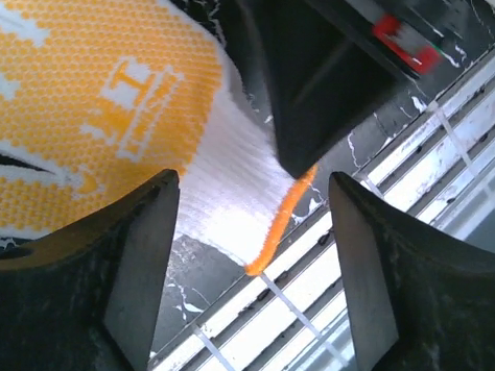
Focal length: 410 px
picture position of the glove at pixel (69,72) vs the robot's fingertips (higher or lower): higher
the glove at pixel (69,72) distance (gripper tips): 10.9 cm
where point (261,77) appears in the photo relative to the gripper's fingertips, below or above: above
